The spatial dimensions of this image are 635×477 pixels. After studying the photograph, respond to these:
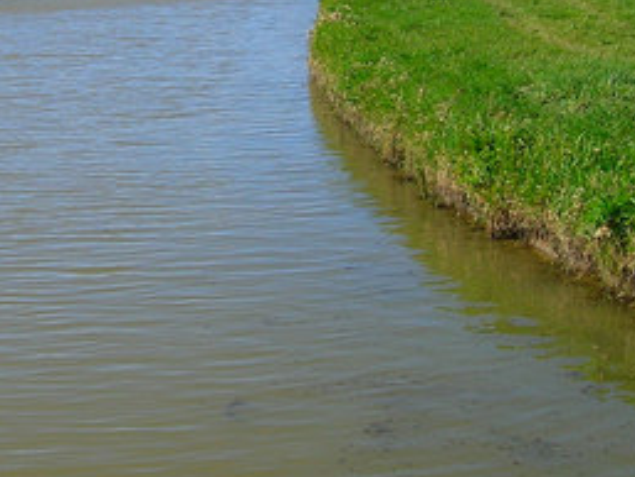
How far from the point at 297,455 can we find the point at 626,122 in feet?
18.3

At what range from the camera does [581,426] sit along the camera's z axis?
761cm

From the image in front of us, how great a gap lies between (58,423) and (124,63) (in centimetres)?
1396

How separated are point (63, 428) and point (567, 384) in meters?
2.97

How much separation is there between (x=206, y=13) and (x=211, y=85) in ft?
32.2

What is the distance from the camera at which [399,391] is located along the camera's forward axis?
26.1 ft

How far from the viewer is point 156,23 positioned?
26.2m

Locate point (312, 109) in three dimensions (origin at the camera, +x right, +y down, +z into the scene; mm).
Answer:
(-61, -1592, 16781)

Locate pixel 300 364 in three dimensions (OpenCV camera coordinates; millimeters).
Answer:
(-110, 756, 8315)

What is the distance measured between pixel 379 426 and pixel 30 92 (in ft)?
37.8

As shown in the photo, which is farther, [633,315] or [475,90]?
[475,90]

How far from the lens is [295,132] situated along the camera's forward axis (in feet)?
50.5

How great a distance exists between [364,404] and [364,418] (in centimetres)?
21

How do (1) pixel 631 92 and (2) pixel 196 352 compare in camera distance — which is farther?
(1) pixel 631 92

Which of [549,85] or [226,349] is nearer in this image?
[226,349]

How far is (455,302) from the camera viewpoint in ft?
31.7

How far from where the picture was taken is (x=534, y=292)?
9.94 m

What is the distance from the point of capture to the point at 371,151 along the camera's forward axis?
14483 millimetres

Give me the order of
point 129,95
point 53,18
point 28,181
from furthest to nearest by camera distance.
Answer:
point 53,18
point 129,95
point 28,181

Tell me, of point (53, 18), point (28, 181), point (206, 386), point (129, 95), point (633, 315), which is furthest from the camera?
point (53, 18)

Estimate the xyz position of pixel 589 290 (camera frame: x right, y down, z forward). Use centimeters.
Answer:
(193, 36, 990)

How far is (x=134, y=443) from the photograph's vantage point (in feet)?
23.5

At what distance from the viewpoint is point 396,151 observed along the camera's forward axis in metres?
13.7
